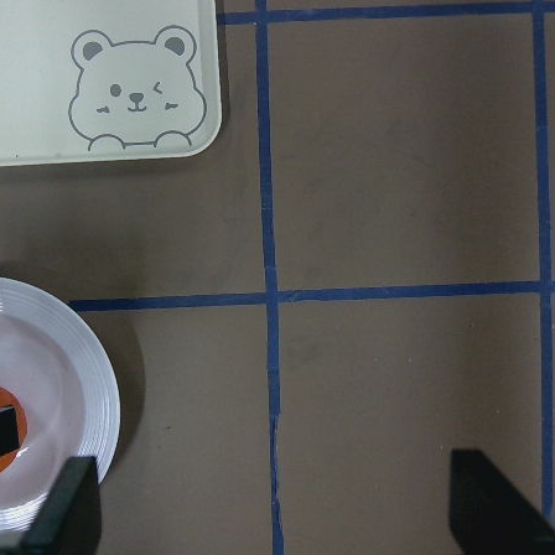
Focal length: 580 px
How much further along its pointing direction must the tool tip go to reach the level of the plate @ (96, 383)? The axial distance from the jaws to the plate @ (96, 383) is 30.1 centimetres.
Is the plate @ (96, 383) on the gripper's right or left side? In this image, the plate @ (96, 383) sits on the gripper's left.
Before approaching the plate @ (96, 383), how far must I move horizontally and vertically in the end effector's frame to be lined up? To center the plate @ (96, 383) on the tool axis, the gripper moves 12.0 centimetres to the left and 7.8 centimetres down.
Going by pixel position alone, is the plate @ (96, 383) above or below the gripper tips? The plate @ (96, 383) appears above the gripper tips in the picture.
